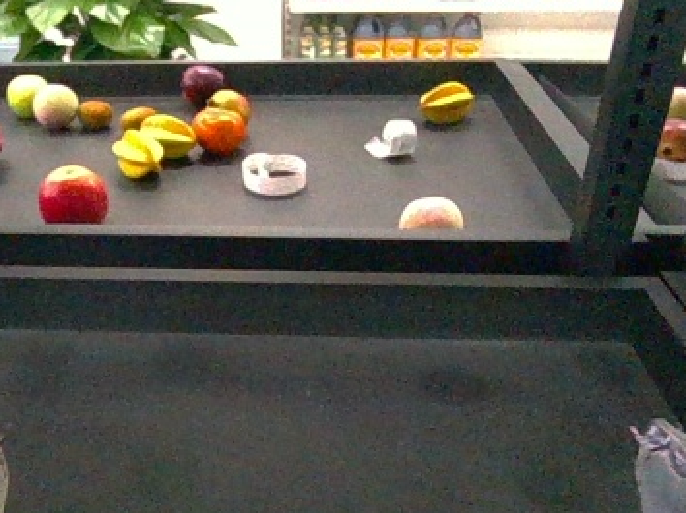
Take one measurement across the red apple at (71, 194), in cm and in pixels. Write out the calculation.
True span ≈ 9.1 cm
Edge pixels: (39, 194), (107, 194)
Span in pixels = 107 - 39 = 68 px
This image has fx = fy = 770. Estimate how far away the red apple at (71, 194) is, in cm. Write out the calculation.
Depth = focal length × true span / span in pixels = 770 × 9.1 / 68 = 103.0 cm
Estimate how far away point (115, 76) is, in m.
1.590
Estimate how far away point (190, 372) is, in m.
0.797
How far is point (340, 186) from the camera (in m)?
1.177
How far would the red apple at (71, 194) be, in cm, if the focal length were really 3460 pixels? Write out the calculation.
Depth = focal length × true span / span in pixels = 3460 × 9.1 / 68 = 463.0 cm
